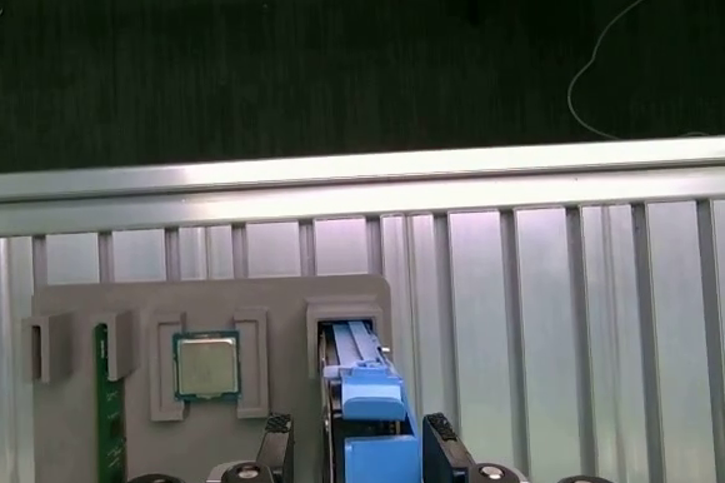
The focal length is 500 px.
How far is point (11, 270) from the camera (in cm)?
28.9
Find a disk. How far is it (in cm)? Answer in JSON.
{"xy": [371, 397], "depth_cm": 13.6}
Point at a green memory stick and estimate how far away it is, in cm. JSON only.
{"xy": [110, 406], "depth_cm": 26.5}
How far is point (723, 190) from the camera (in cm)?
29.3
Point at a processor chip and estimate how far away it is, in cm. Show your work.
Pixel: (205, 368)
Endpoints: (205, 332), (207, 400)
Apparent size = sqrt((207 - 205)**2 + (400 - 332)**2) = 68 px
Real size ~ 3.7 cm
Depth = focal length * real size / apparent size = 500 * 3.7 / 68 = 27.2 cm
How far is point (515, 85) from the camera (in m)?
1.118
